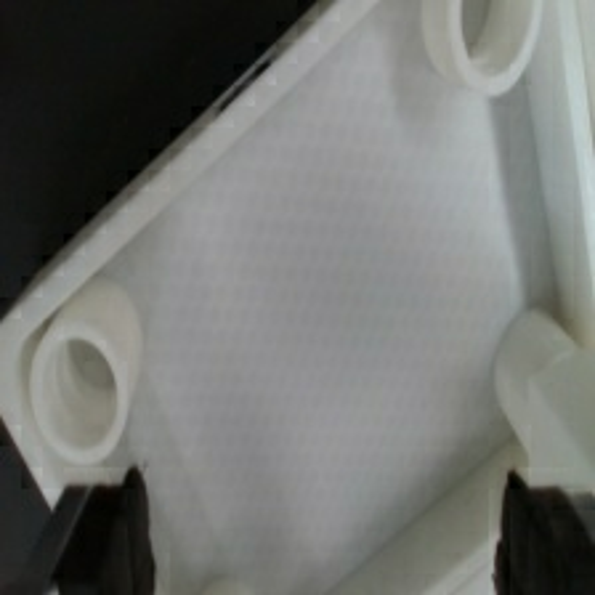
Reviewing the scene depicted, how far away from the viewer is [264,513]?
0.673 feet

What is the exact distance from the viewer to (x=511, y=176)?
185mm

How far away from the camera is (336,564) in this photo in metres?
0.215

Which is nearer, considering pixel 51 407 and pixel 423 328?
pixel 51 407

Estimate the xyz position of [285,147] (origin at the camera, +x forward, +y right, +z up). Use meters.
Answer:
(0.170, -0.007, 0.033)

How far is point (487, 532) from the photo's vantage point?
0.187 m

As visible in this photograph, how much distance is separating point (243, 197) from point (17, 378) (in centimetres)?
8.9

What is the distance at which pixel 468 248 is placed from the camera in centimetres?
19.0

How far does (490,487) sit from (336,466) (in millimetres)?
73

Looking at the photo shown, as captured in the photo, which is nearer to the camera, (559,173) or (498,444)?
(559,173)

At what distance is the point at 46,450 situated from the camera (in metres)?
0.157

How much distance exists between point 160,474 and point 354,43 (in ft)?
0.446

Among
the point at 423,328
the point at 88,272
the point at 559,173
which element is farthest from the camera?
the point at 423,328

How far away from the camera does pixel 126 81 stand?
0.158 m

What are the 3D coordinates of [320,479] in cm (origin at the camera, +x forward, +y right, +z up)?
(20.5, 0.9, -5.1)

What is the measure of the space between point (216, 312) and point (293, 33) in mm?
73

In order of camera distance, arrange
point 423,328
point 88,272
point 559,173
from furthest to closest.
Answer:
1. point 423,328
2. point 559,173
3. point 88,272

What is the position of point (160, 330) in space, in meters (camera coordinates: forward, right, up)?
(0.179, -0.060, -0.009)

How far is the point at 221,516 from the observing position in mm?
202

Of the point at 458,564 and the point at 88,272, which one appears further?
the point at 458,564

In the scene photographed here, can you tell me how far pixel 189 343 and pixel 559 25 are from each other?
0.158m

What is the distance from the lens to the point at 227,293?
0.180m

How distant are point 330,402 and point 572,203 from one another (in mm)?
111
